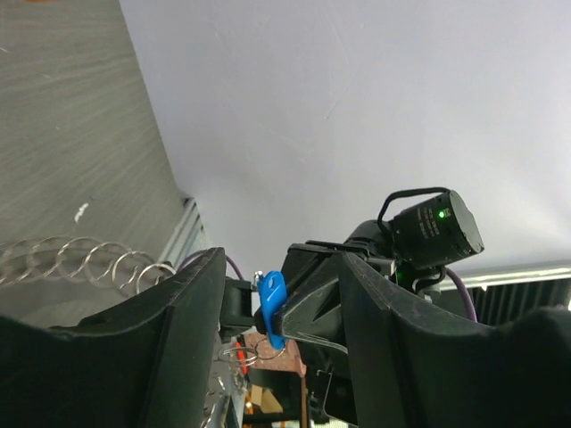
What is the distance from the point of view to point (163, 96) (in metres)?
0.66

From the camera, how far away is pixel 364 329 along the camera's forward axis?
90mm

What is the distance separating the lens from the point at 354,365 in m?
0.10

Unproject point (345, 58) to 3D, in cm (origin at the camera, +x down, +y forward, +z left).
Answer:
(-28.1, 62.2, -10.8)

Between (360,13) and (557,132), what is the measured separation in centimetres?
45.1

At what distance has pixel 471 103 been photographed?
654 millimetres

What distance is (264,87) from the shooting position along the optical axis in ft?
2.13

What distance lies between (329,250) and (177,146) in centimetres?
54.7

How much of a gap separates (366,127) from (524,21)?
1.004 ft

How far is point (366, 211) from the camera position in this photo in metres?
0.78

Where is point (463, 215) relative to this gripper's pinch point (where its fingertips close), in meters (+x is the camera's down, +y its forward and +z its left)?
(-0.017, 0.140, -0.150)

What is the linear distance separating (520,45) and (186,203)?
69.8 cm

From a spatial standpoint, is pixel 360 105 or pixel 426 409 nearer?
pixel 426 409

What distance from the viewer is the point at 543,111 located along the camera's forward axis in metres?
0.66

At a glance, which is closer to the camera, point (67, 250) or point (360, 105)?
point (67, 250)

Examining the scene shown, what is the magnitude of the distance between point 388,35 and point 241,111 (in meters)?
0.30

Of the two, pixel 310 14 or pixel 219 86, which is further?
pixel 219 86

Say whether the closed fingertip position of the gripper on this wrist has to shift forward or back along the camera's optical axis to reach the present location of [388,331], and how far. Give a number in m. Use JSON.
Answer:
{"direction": "back", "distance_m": 0.078}

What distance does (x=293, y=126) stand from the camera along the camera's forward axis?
0.69m

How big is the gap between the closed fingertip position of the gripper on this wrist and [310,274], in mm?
93

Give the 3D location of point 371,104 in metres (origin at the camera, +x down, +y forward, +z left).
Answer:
(-0.211, 0.662, -0.163)

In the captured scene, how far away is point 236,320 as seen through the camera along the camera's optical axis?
1.488 feet

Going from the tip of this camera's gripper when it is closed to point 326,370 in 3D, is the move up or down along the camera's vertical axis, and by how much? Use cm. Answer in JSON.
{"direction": "down", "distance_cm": 11.1}

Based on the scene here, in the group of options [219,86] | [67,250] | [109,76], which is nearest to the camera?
[67,250]

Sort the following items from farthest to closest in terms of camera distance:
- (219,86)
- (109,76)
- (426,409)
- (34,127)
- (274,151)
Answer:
1. (274,151)
2. (219,86)
3. (109,76)
4. (34,127)
5. (426,409)

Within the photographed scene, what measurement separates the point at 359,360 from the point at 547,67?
2.467 feet

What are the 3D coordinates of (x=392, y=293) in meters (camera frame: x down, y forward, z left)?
(0.021, 0.094, -0.029)
